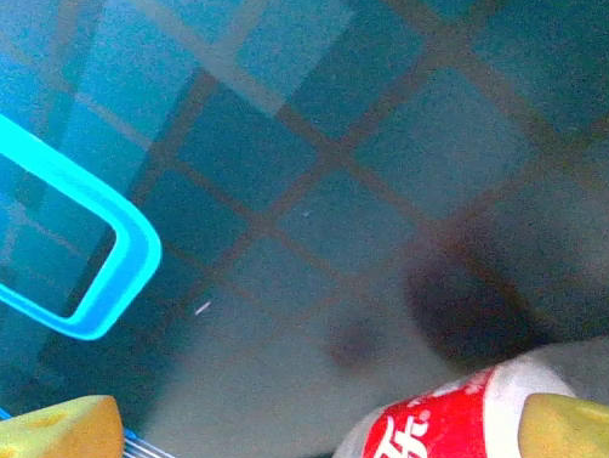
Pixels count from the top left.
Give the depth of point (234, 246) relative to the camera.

roughly 15.5cm

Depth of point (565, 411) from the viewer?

roughly 7.9cm

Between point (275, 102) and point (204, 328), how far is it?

roughly 11.6cm

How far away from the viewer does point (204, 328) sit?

roughly 19.8cm

